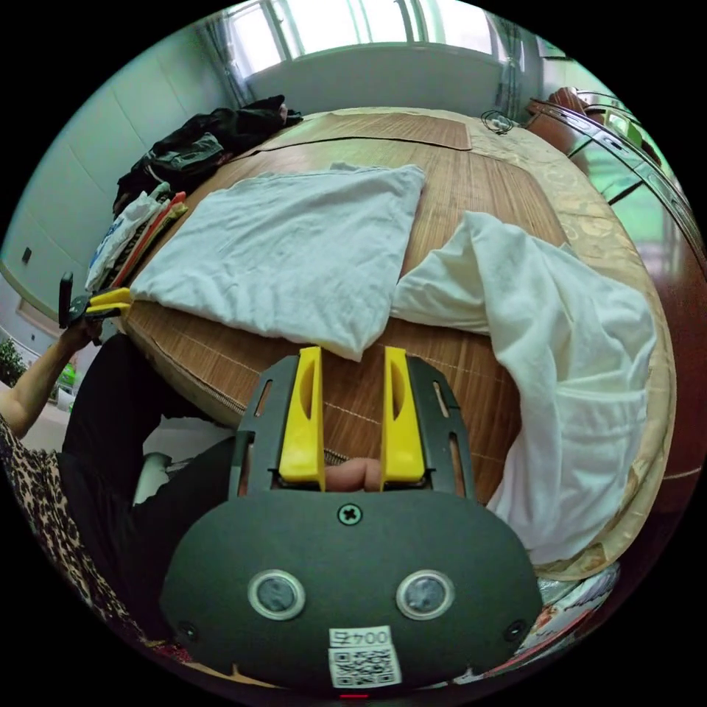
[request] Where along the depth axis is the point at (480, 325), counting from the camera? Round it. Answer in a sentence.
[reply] The point at (480, 325) has a depth from the camera of 7 in.
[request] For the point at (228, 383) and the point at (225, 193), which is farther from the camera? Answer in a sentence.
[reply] Out of the point at (228, 383) and the point at (225, 193), the one further from the camera is the point at (225, 193).
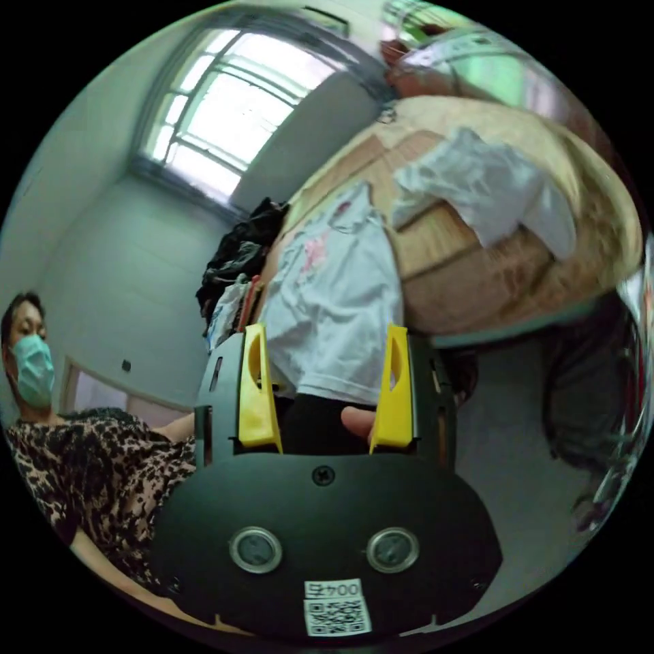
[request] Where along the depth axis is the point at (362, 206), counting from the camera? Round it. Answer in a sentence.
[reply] The point at (362, 206) has a depth from the camera of 18 in.
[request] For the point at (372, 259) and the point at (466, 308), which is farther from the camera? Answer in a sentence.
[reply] Out of the point at (372, 259) and the point at (466, 308), the one further from the camera is the point at (372, 259).
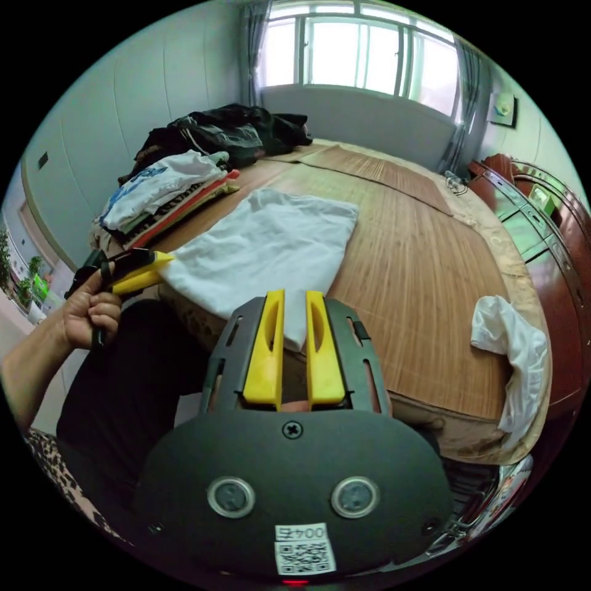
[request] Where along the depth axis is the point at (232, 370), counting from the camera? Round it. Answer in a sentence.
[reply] The point at (232, 370) has a depth from the camera of 3 in.
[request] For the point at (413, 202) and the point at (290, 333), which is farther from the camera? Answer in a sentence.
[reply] Out of the point at (413, 202) and the point at (290, 333), the one further from the camera is the point at (413, 202).
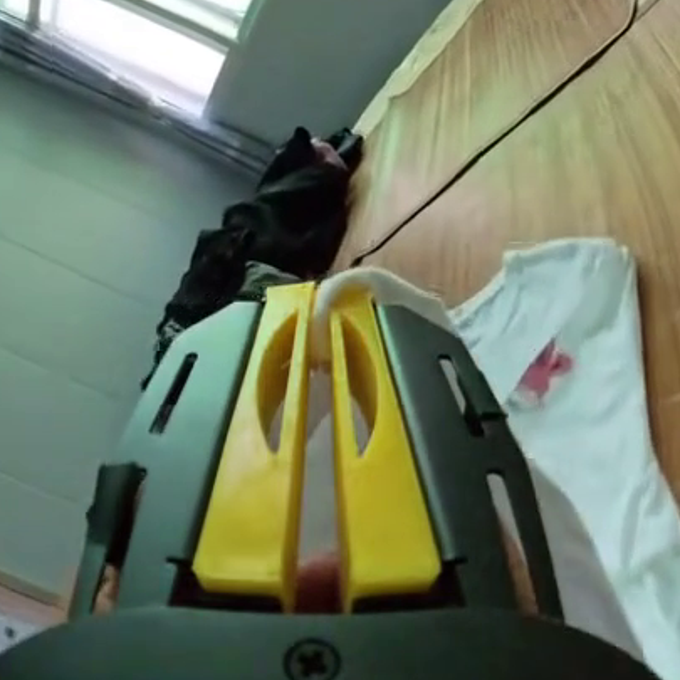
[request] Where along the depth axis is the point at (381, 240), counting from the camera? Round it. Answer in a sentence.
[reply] The point at (381, 240) has a depth from the camera of 39 in.
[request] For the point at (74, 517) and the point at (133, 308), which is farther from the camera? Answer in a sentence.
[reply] Out of the point at (74, 517) and the point at (133, 308), the one further from the camera is the point at (133, 308).
